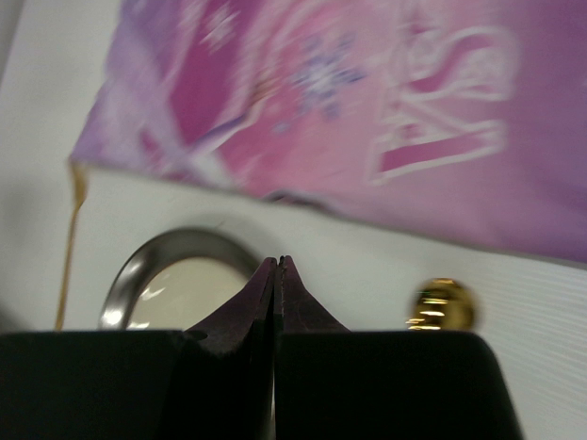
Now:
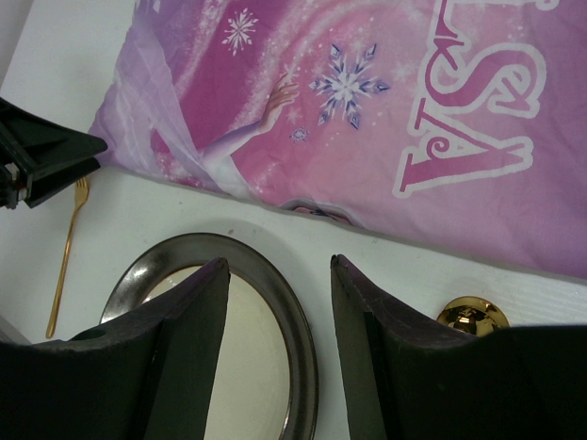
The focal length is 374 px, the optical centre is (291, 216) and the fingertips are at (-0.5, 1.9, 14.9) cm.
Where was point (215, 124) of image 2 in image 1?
[201, 120]
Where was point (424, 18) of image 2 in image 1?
[397, 5]
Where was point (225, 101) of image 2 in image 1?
[209, 97]
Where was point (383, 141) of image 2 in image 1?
[359, 130]
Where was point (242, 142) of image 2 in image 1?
[227, 136]
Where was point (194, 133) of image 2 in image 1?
[182, 128]
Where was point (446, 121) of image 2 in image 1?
[418, 107]
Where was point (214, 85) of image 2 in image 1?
[198, 82]
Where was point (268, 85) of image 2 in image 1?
[249, 79]
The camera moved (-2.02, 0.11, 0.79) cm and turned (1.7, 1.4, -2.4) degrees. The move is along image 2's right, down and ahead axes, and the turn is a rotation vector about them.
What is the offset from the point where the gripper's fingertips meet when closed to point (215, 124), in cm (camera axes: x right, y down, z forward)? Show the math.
Same point in image 1: (201, 120)
Lens distortion: small
Corrected for the turn = (201, 120) rotated by (-1.7, -1.4, 2.4) degrees = (196, 127)
Disparity in x = 196 - 215 = -19 px
Pixels from centre = 196 - 291 = -95 px
Depth = (focal length * move right - pixels from centre * move ahead) / disparity = (374 * (-2.02) - (-95) * 0.79) / (-19) = (-755.48 - (-75.05)) / (-19) = -680.43 / (-19) = 35.8 cm
Right of the camera = (x - centre x) * depth / focal length = (215 - 291) * 35.8 / 374 = -7.3 cm
Down from the camera = (y - centre y) * depth / focal length = (124 - 216) * 35.8 / 374 = -8.8 cm
Offset = (right, down, depth) - fingertips = (-7.3, -8.8, 35.8) - (-0.5, 1.9, 14.9) = (-6.8, -10.7, 20.9) cm
Would the fingertips close on that exact spot? no
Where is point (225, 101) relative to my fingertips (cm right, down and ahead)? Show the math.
Same point in image 1: (209, 97)
Lens distortion: small
Corrected for the turn = (209, 97) rotated by (-1.7, -1.4, 2.4) degrees = (205, 105)
Disparity in x = 205 - 225 = -20 px
Pixels from centre = 205 - 291 = -86 px
Depth = (focal length * move right - pixels from centre * move ahead) / disparity = (374 * (-2.02) - (-86) * 0.79) / (-20) = (-755.48 - (-67.94)) / (-20) = -687.54 / (-20) = 34.4 cm
Right of the camera = (x - centre x) * depth / focal length = (225 - 291) * 34.4 / 374 = -6.1 cm
Down from the camera = (y - centre y) * depth / focal length = (101 - 216) * 34.4 / 374 = -10.6 cm
Offset = (right, down, depth) - fingertips = (-6.1, -10.6, 34.4) - (-0.5, 1.9, 14.9) = (-5.6, -12.5, 19.5) cm
Would the fingertips close on that exact spot? no
